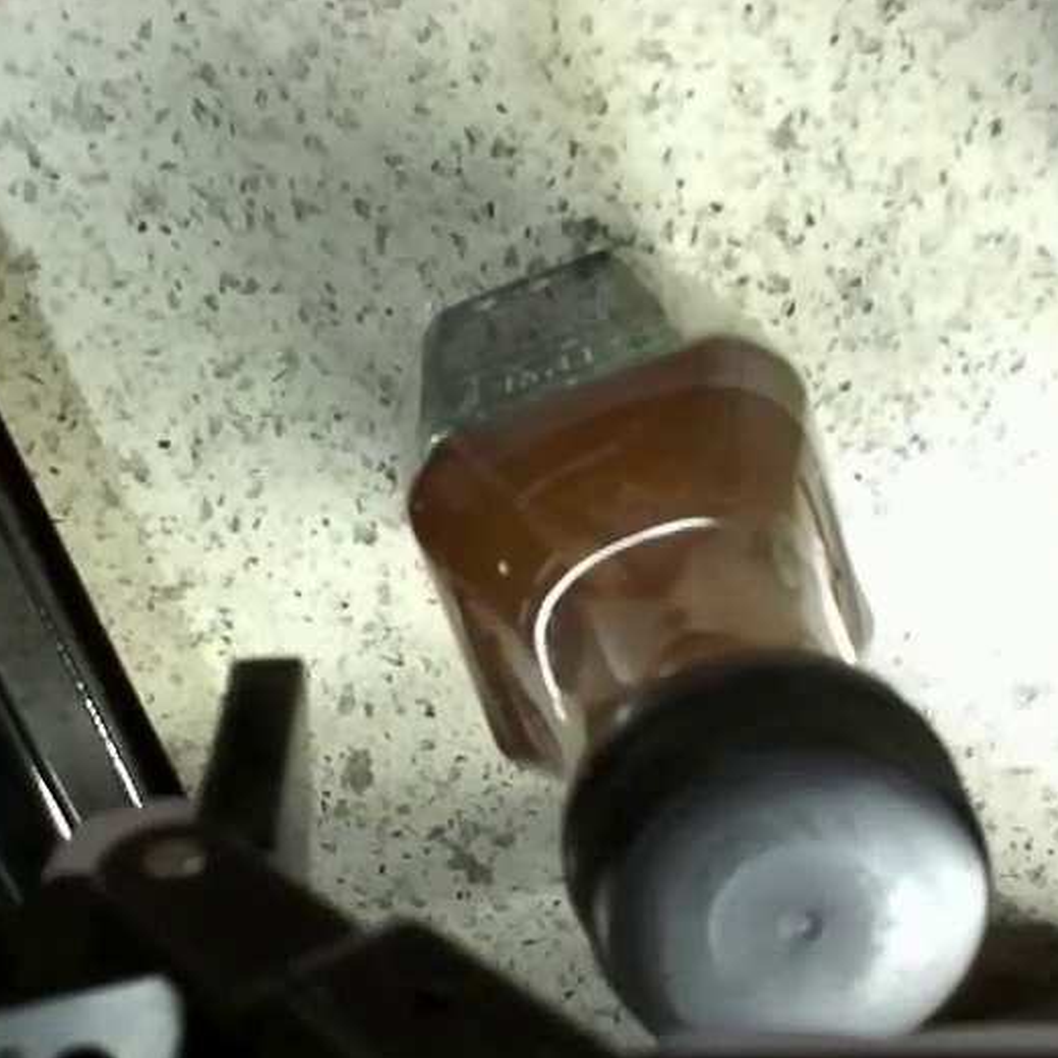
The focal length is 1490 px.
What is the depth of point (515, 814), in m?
0.38
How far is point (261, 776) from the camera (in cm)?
13.1
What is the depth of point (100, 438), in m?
0.34
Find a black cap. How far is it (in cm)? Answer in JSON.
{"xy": [780, 865], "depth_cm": 14.4}
